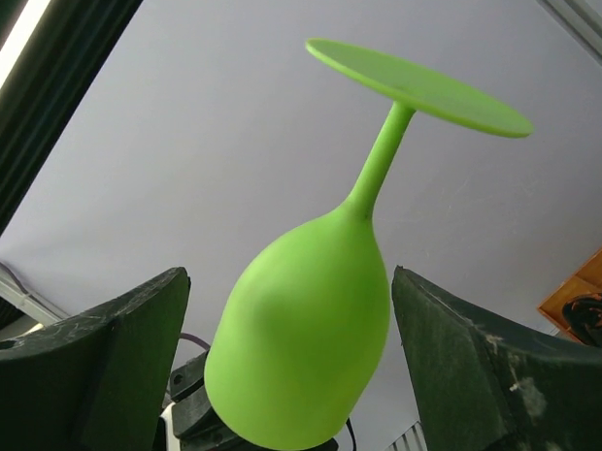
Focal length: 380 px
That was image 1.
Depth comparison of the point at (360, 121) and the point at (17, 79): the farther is the point at (17, 79).
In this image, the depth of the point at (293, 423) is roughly 17.0 centimeters.
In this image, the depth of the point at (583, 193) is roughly 69.2 centimeters.
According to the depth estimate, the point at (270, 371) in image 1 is 16.2 centimeters from the camera.
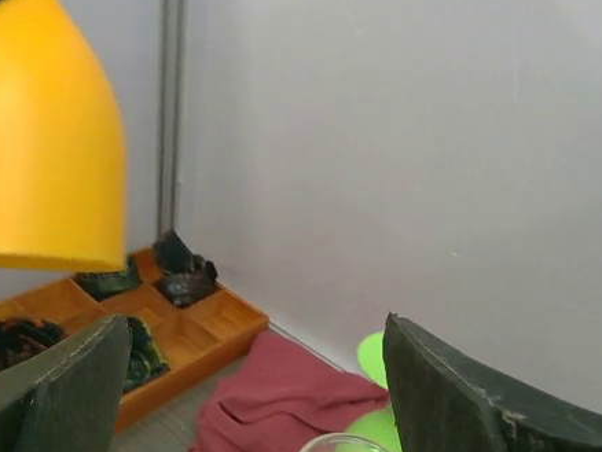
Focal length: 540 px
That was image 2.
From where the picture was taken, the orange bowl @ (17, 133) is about 17.5 centimeters away.
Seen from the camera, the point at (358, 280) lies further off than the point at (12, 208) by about 55.6 centimeters.
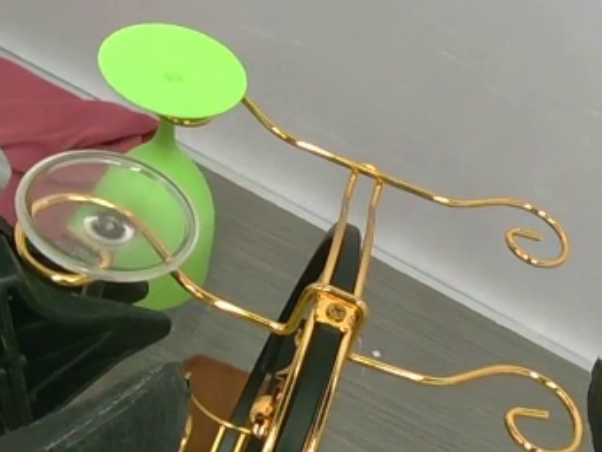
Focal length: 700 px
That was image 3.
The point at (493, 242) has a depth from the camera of 66.2 centimeters.
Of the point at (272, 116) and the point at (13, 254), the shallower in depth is the point at (13, 254).
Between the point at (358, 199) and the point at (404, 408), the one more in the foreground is the point at (404, 408).
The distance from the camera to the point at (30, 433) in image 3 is 10.5 centimeters.
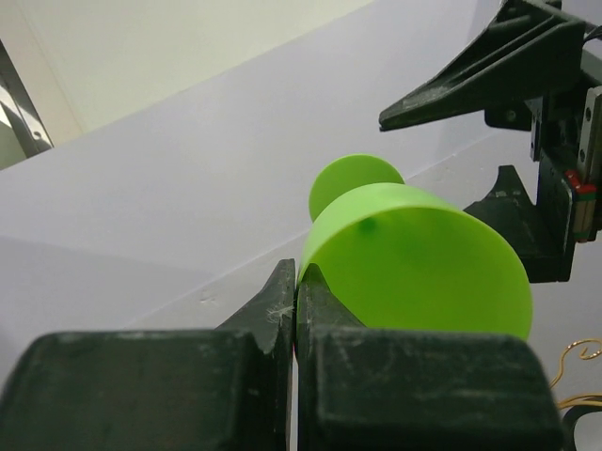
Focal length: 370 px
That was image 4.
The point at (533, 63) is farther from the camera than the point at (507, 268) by 2.7 centimeters.
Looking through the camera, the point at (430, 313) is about 16.0 centimeters away.
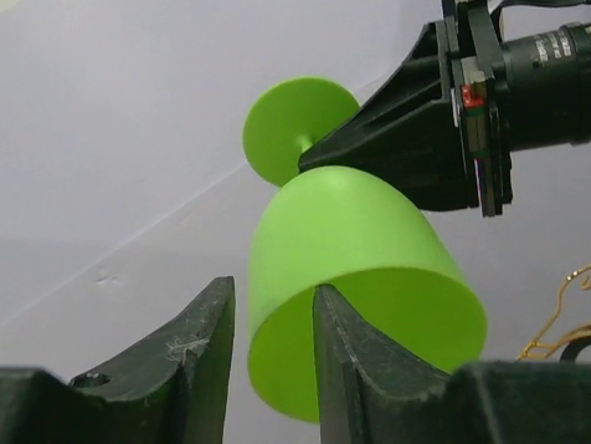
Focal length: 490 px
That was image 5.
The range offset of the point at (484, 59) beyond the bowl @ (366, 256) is 6.5 centimeters.
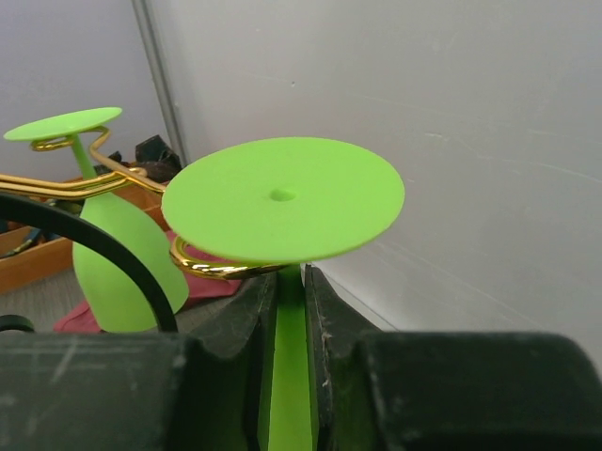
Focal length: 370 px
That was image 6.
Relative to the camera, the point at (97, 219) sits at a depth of 27.7 centimeters.
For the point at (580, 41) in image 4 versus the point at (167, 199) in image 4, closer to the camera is the point at (580, 41) in image 4.
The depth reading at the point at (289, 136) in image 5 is 28.2 centimeters.
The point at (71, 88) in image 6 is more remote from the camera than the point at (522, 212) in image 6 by 47.1 centimeters.
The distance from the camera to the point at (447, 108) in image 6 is 26.7 centimeters.
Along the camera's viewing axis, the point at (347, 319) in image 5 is 10.9 centimeters out.
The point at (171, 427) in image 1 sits 25.1 centimeters from the camera.
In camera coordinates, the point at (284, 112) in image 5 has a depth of 27.7 centimeters.
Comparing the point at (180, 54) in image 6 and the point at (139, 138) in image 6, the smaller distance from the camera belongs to the point at (180, 54) in image 6.
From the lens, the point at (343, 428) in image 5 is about 7.6 centimeters away.
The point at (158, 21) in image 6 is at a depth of 69.9 centimeters.
